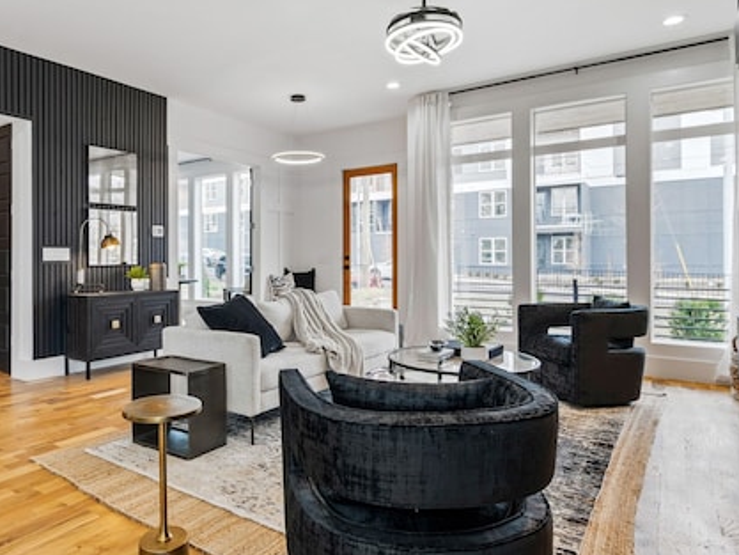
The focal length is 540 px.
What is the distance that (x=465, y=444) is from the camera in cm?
133

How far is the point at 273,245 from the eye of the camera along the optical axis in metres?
7.69

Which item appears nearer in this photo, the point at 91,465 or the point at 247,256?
the point at 91,465

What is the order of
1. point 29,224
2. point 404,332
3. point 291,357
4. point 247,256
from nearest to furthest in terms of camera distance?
point 291,357 < point 29,224 < point 404,332 < point 247,256

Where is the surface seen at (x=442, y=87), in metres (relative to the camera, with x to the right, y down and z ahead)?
(0.77, -2.10, 6.09)

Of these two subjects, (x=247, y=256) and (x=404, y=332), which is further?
(x=247, y=256)

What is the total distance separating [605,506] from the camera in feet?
8.79

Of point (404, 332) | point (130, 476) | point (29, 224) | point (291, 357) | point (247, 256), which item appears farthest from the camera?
point (247, 256)

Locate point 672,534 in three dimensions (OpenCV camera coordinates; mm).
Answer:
(1207, 1039, 2447)

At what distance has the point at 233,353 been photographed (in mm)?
3193

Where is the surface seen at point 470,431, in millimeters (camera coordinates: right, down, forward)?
(227, 360, 1335)

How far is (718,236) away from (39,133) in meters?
6.17

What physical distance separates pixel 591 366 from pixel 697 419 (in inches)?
28.3

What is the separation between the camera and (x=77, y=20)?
3822 mm

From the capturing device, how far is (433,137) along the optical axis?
6.21m

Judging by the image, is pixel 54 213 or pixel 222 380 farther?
pixel 54 213

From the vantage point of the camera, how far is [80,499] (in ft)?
7.91

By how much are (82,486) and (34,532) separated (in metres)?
0.41

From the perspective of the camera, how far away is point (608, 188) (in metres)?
5.62

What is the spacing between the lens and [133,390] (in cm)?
317

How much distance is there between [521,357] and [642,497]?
124 cm

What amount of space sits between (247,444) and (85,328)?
239cm

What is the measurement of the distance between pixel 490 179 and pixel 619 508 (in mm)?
4125
